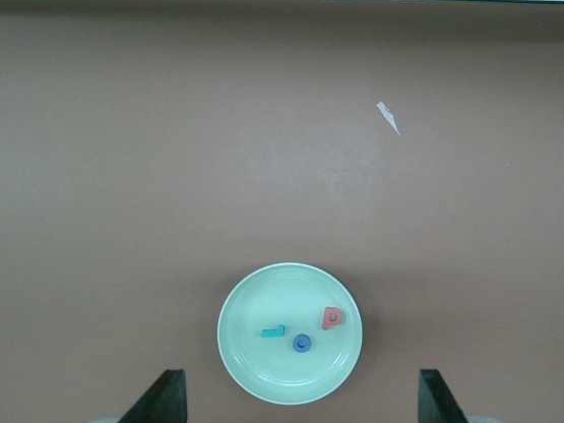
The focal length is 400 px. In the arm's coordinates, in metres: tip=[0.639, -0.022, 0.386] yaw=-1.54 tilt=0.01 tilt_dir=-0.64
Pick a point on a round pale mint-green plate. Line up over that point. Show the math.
Round pale mint-green plate: at (290, 295)
Spot straight below the gripper: (319, 251)
Error right in the image ≈ -0.042 m
Error up in the image ≈ -0.061 m
Image right, in the arm's axes = (cos(yaw), sin(yaw)) = (cos(-1.54), sin(-1.54)) = (0.031, -1.000)
Image up, in the arm's axes = (-sin(yaw), cos(yaw)) = (1.000, 0.031)
Move = error right × image right + error up × image up = -0.042 × (0.031, -1.000) + (-0.061) × (1.000, 0.031) = (-0.062, 0.040) m
New position = tip + move = (0.639, -0.022) + (-0.062, 0.040) = (0.577, 0.018) m
Distance to move = √((-0.062)² + 0.040²) = 0.074 m
Lined up before the move (within 0.02 m)? 0.074 ≥ 0.02, so no
